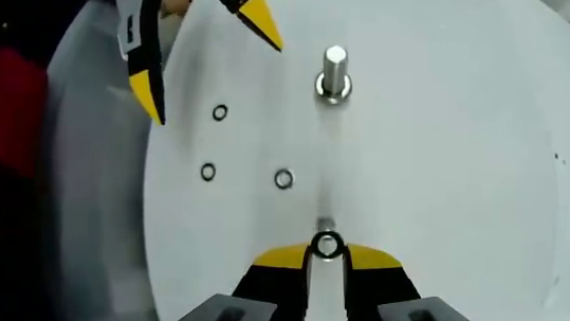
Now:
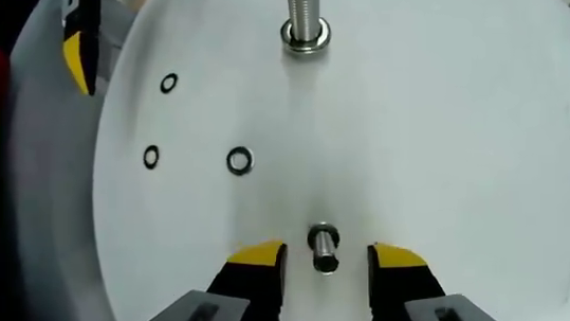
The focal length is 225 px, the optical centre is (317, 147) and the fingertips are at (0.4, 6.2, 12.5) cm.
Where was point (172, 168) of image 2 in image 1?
[228, 182]
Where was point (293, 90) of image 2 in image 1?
[324, 129]
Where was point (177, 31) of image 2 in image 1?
[221, 65]
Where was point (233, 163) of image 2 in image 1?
[279, 181]
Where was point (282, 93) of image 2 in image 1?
[316, 131]
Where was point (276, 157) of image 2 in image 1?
[310, 177]
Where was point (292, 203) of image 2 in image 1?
[322, 214]
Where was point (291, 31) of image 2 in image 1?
[322, 83]
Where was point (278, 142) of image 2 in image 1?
[312, 167]
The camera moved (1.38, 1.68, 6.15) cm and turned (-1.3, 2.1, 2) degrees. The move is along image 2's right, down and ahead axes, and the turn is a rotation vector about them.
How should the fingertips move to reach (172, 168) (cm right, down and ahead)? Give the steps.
In image 1: (228, 182)
Lens distortion: too large to triangulate
Estimated depth ≈ 13.9 cm
Right of the camera ≈ -10.5 cm
Down from the camera ≈ 1.6 cm
From the fingertips = (right, down, depth) − fingertips = (-10.5, 1.6, 13.9) − (0.4, 6.2, 12.5) = (-10.9, -4.6, 1.4) cm
Would closing now pinch that exact spot? no
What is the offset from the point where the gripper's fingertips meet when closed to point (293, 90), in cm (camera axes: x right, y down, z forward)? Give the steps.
In image 1: (324, 129)
Lens distortion: small
Corrected for the turn = (324, 129) rotated by (1.3, -2.1, -2) degrees = (315, 124)
Disparity in y = 124 − 90 = 34 px
Pixels from centre = 124 − 147 = -23 px
Depth = (focal length × move down − pixels from centre × move ahead) ÷ disparity = (225 × 1.68 − (-23) × 6.15) ÷ 34 = (378 − (-141.45)) ÷ 34 = 519.45 ÷ 34 = 15.3 cm
Right of the camera = (x − centre x) × depth ÷ focal length = (293 − 317) × 15.3 ÷ 225 = -1.6 cm
Down from the camera = (y − centre y) × depth ÷ focal length = (90 − 147) × 15.3 ÷ 225 = -3.9 cm
From the fingertips = (right, down, depth) − fingertips = (-1.6, -3.9, 15.3) − (0.4, 6.2, 12.5) = (-2.0, -10.1, 2.8) cm
Would closing now pinch that exact spot? no
